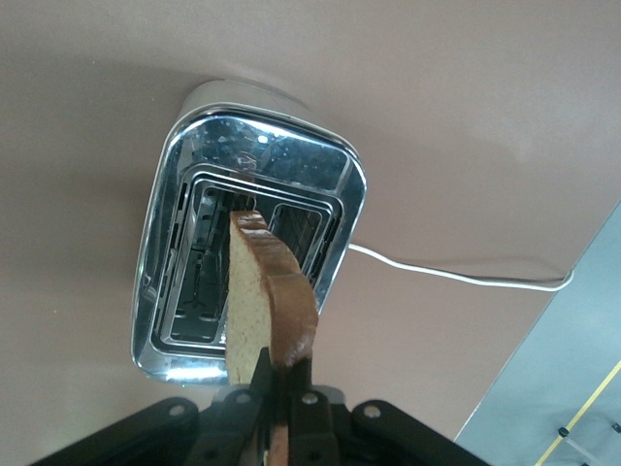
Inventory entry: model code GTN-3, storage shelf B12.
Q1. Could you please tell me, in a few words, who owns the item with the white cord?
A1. The photo can't show that.

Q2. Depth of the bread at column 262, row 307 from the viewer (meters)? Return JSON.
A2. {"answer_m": 0.156}

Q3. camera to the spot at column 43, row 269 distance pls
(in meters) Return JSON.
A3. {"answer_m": 0.442}

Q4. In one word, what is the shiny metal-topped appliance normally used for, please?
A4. Toasting

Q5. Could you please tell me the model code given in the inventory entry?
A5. The model code is GTN-3.

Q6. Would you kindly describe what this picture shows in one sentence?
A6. A black gripper holds a slice of bread over a shiny toaster with a white cord, which sits on a plain, light brownish surface.

